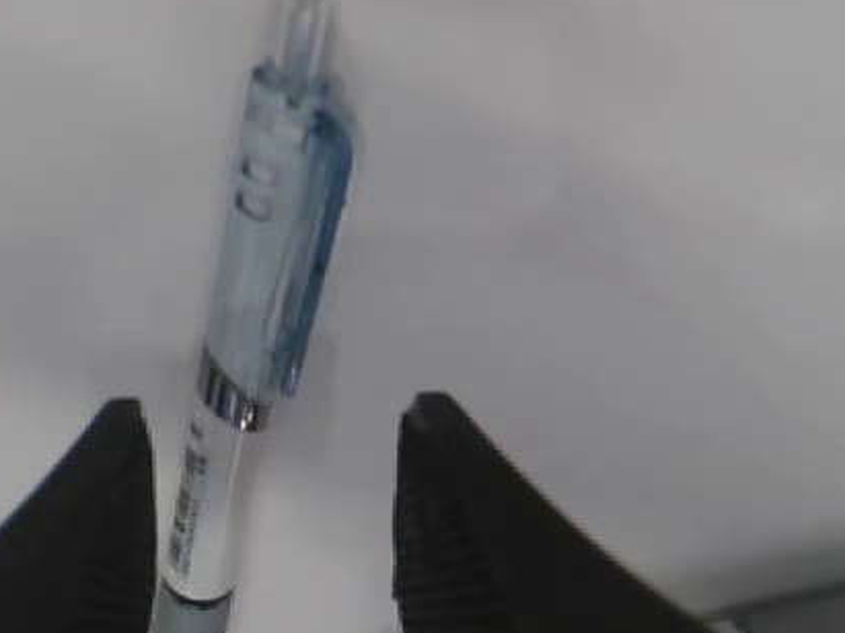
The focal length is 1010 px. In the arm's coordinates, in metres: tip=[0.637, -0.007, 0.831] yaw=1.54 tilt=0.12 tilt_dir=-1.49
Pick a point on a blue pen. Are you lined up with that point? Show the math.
Blue pen: at (297, 149)
Going straight down, the gripper lands at: (288, 311)
Gap right in the picture: about 0.001 m
Gap up in the picture: about 0.024 m
Picture right, in the arm's axes = (cos(yaw), sin(yaw)) = (cos(1.54), sin(1.54)) = (0.031, 1.000)
Picture up, in the arm's axes = (-sin(yaw), cos(yaw)) = (-1.000, 0.031)
Move = gap right * picture right + gap up * picture up = 0.001 * (0.031, 1.000) + 0.024 * (-1.000, 0.031) = (-0.024, 0.002) m
Goal = tip + move = (0.637, -0.007) + (-0.024, 0.002) = (0.613, -0.005) m
Distance to move = sqrt((-0.024)^2 + 0.002^2) = 0.024 m
Lined up (within 0.02 m)? 0.024 >= 0.02, so no
